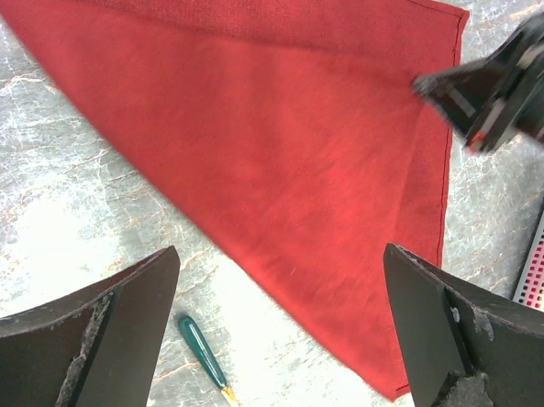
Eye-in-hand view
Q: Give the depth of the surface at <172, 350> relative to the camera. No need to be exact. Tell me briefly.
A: Its depth is about 33 cm.
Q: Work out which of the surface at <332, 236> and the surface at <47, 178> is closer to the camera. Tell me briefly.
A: It looks like the surface at <47, 178> is nearer.
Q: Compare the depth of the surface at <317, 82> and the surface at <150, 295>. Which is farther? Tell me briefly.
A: The surface at <317, 82>.
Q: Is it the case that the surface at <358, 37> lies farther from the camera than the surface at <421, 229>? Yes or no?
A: No.
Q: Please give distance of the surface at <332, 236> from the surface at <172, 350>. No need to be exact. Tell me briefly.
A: I get 20 cm.
